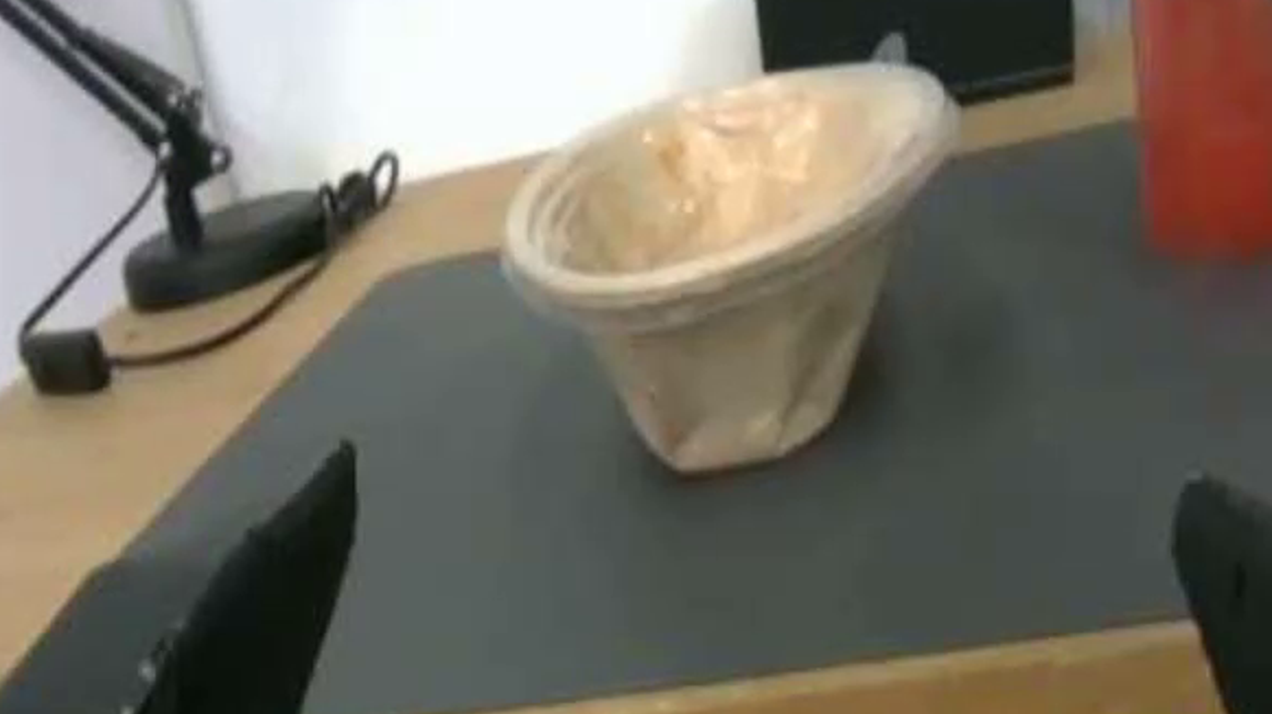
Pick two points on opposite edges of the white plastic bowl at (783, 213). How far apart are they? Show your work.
Physical size ~ 14.1 cm
Edges: (602, 361), (940, 86)
Size in pixels = sqrt((940 - 602)**2 + (361 - 86)**2) = 436 px
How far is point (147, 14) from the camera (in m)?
0.856
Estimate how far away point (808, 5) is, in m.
0.679
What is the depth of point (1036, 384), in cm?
35.0
